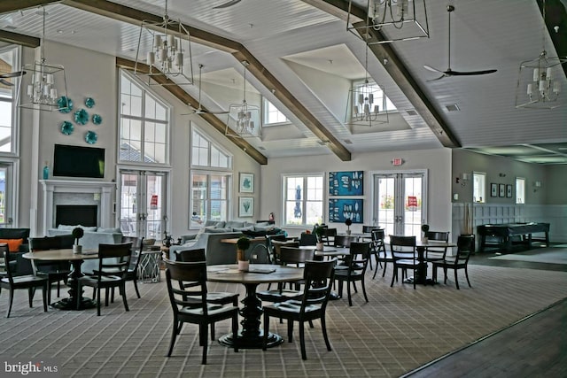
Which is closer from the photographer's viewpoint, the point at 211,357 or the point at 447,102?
the point at 211,357

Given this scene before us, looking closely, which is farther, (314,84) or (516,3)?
(314,84)

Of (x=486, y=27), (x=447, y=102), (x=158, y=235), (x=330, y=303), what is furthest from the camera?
(x=158, y=235)

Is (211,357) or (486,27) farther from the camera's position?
(486,27)

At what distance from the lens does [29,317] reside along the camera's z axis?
18.7ft

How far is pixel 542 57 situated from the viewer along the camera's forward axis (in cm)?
647

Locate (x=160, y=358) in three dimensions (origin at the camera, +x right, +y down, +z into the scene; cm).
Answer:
(-104, 144, 432)

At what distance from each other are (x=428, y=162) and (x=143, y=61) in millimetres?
7365

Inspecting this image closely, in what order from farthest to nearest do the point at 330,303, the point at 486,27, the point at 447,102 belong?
the point at 447,102 > the point at 486,27 > the point at 330,303

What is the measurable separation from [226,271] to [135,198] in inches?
335

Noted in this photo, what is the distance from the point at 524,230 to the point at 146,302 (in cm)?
1132

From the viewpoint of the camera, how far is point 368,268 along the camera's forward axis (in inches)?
391

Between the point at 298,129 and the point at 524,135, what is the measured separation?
225 inches

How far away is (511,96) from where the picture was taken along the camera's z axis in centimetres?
959

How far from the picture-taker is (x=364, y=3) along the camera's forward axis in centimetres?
804

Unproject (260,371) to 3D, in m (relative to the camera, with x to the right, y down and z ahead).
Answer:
(-0.18, 1.44, 4.00)

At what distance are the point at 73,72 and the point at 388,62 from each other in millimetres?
6570

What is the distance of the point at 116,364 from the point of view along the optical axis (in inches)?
163

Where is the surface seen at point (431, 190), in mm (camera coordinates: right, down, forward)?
(3631, 44, 12500)

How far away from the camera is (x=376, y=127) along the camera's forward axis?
12445 millimetres

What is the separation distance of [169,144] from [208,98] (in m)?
1.62

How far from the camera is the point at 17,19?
30.2 feet

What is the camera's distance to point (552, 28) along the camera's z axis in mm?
7508
